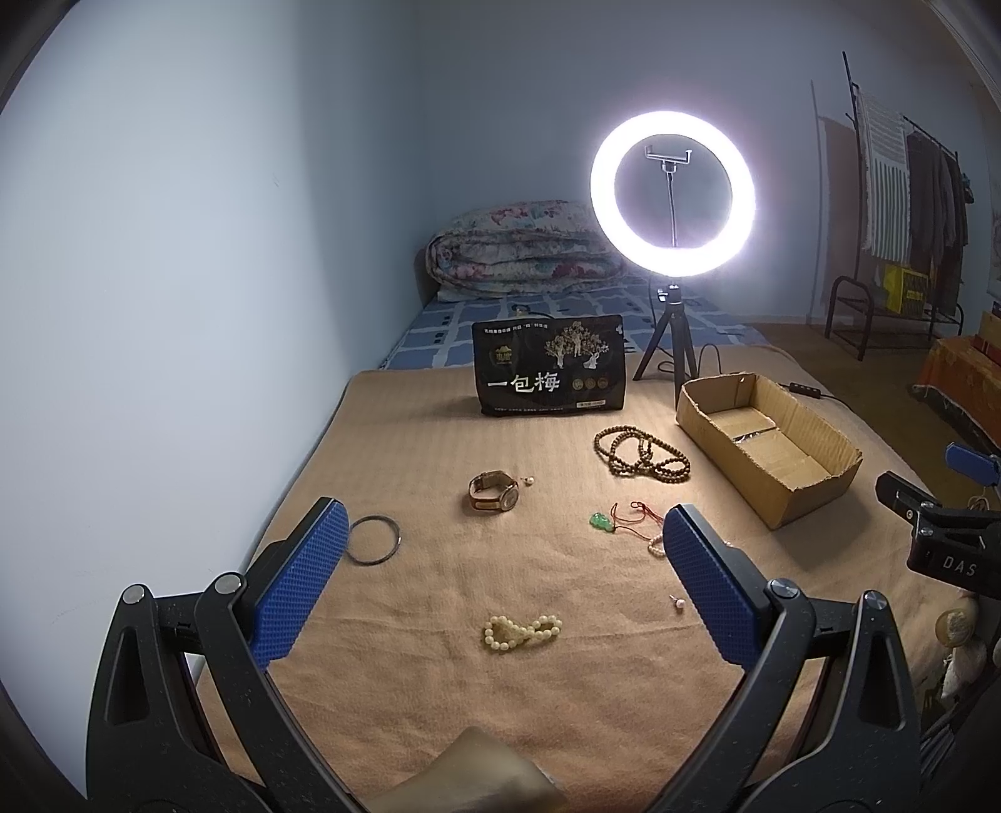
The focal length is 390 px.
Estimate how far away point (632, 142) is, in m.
0.441
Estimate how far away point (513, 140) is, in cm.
138.3
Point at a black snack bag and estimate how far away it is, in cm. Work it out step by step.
Pixel: (533, 365)
Endpoints: (475, 369), (624, 360)
Span in pixels = √((624 − 475)² + (369 − 360)²) = 149 px
Real span ≈ 23.6 cm
Depth = focal length × real span / span in pixels = 390 × 23.6 / 149 = 61.8 cm
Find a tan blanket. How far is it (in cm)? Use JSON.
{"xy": [387, 670], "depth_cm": 26.6}
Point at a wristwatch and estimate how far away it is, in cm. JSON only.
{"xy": [485, 481], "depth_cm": 47.4}
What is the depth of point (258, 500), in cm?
43.2
